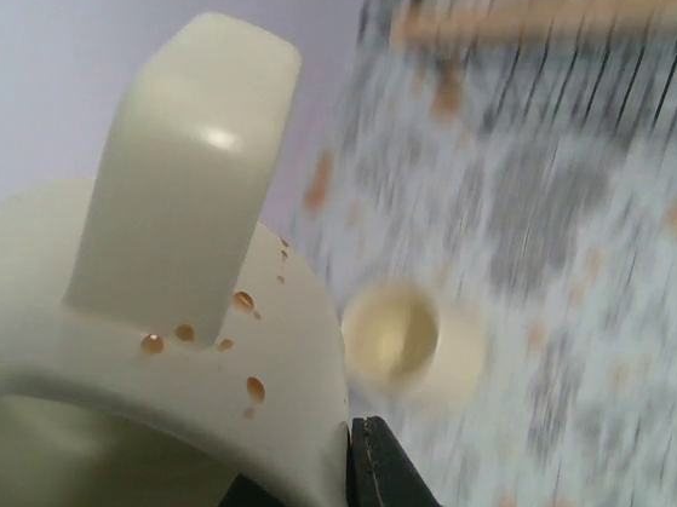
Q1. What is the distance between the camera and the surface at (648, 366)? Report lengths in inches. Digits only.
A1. 15.1

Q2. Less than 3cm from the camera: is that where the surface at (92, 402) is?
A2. no

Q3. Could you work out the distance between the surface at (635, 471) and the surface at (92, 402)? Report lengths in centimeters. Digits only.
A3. 40.3

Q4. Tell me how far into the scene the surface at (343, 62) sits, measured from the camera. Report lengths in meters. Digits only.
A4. 0.671

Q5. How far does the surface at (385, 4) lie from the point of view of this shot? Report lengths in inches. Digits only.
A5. 26.5

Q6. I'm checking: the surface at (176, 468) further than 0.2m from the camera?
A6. no

